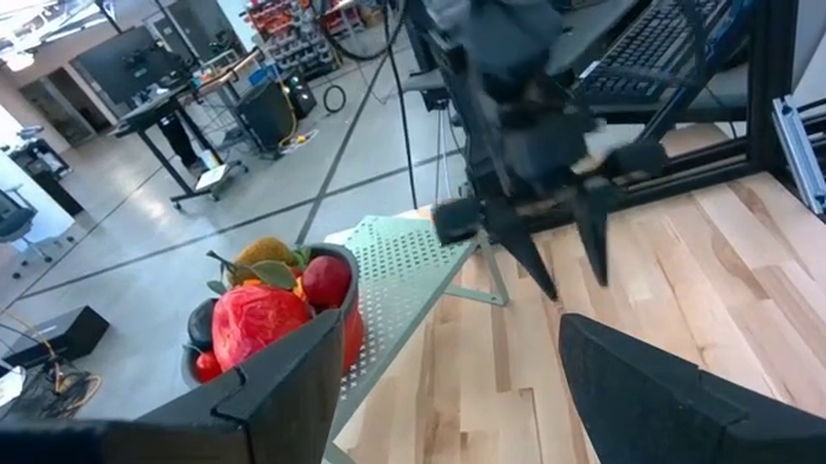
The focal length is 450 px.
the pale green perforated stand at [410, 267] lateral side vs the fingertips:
left
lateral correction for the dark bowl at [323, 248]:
left
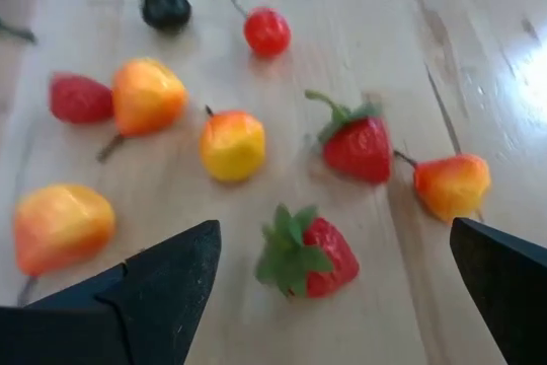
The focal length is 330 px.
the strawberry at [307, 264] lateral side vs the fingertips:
left
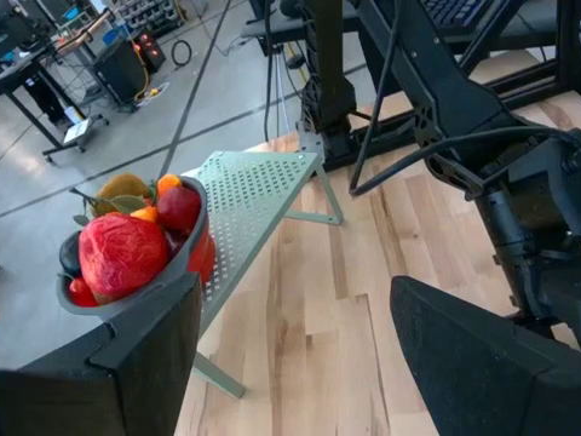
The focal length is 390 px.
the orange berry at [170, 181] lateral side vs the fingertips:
left
